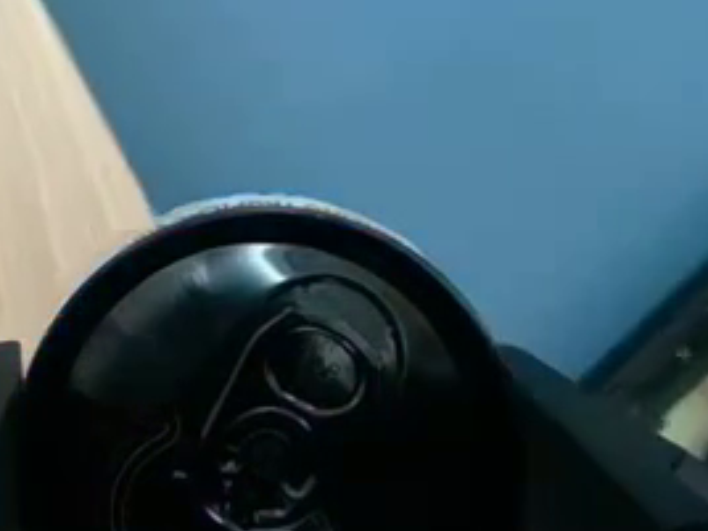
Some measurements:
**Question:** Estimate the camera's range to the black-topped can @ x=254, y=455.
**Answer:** Approx. 8.8 cm.

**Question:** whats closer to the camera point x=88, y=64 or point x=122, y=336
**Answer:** Point x=122, y=336.

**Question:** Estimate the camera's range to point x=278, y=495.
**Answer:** Approx. 8.9 cm.

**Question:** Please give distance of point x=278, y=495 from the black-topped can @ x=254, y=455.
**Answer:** Approx. 0.5 cm.

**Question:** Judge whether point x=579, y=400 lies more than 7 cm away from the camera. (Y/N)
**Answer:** Y.

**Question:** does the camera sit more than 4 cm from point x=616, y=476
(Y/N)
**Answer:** Y.

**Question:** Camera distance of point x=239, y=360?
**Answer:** Approx. 8.9 cm.

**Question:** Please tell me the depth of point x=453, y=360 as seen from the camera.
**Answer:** Approx. 9.4 cm.

